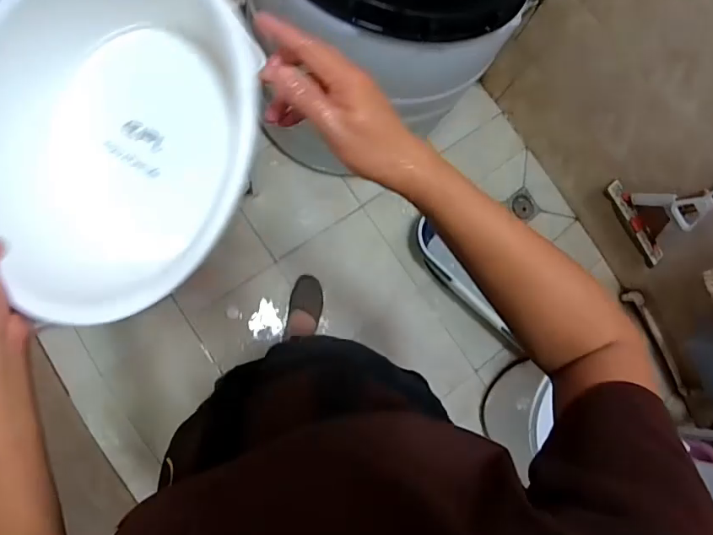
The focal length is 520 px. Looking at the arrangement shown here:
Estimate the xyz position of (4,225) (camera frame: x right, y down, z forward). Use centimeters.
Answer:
(-35.8, -3.3, 44.1)

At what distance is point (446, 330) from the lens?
1.454 m

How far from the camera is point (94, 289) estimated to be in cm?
43.0

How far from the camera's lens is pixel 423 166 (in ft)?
1.172

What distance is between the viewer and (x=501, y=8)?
765 mm

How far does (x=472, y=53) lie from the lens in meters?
0.903

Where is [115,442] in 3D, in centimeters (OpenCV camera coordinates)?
(-62.4, 48.2, 121.7)

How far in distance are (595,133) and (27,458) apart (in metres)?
1.439

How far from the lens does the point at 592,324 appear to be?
1.168ft

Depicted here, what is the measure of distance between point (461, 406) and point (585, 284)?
3.864 feet

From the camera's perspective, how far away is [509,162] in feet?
5.255

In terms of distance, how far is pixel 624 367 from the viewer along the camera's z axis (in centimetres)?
35.2

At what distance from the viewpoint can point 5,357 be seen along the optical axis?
365mm

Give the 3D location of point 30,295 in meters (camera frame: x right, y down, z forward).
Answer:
(-0.295, 0.034, 0.407)
